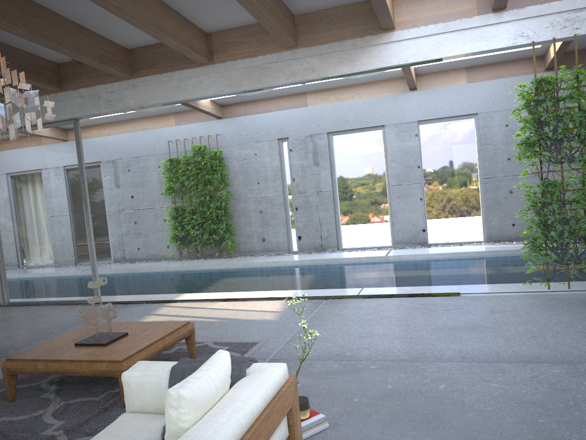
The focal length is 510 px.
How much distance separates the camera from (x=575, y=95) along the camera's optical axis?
5320mm

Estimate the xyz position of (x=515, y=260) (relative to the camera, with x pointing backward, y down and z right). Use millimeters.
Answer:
(-8083, 652, 3550)

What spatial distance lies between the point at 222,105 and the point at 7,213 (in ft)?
16.5

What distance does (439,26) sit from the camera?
223 inches

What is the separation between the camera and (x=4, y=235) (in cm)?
802

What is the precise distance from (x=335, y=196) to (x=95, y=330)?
22.3ft

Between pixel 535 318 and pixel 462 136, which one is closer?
pixel 535 318

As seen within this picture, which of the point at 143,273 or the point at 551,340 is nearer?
the point at 551,340

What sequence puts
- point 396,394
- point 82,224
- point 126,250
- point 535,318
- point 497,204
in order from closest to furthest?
point 396,394 < point 535,318 < point 82,224 < point 497,204 < point 126,250

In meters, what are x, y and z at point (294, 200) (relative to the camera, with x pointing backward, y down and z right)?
(-10.89, -0.41, 0.03)

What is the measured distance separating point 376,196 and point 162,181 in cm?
495

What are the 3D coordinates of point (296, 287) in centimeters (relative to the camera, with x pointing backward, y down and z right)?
(-762, 102, 6)

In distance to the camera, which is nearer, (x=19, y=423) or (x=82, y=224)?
(x=19, y=423)

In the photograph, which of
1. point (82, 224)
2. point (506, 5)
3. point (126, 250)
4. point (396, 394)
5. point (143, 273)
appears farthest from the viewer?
point (126, 250)

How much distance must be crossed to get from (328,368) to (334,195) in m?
6.83

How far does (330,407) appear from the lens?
333cm

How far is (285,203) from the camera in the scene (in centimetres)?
1095

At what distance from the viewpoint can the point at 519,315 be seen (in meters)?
4.95

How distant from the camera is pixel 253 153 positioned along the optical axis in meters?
11.0

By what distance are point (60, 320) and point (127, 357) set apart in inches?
140

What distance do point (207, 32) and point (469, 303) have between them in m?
4.58

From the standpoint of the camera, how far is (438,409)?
10.3ft

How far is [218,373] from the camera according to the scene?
2.39 meters
